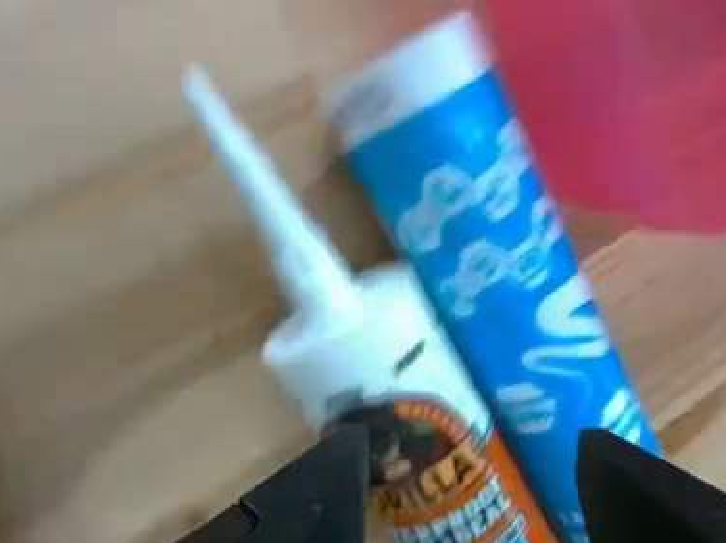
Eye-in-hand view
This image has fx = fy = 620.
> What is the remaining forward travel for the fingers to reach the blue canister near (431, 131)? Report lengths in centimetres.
8.4 cm.
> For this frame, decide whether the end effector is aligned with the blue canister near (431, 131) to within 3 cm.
No.
